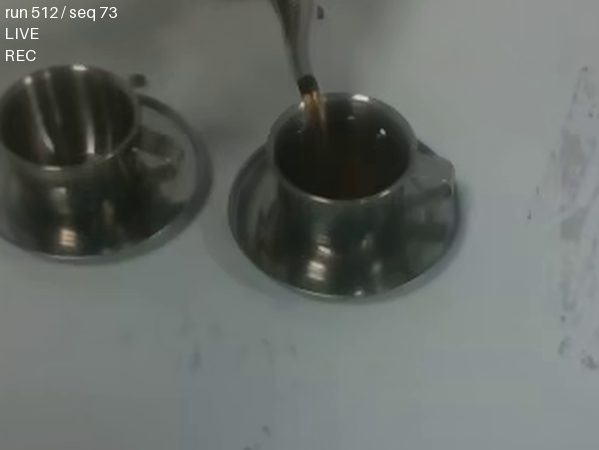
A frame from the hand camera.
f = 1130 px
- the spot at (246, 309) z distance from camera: 43.7 cm
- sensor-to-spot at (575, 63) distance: 53.1 cm
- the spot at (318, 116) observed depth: 45.2 cm
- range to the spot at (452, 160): 49.0 cm
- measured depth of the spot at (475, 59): 53.3 cm
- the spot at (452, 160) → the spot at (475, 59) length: 6.6 cm
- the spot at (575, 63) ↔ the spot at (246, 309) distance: 20.4 cm
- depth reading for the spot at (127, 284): 44.4 cm
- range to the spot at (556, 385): 41.6 cm
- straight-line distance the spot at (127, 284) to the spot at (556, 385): 16.8 cm
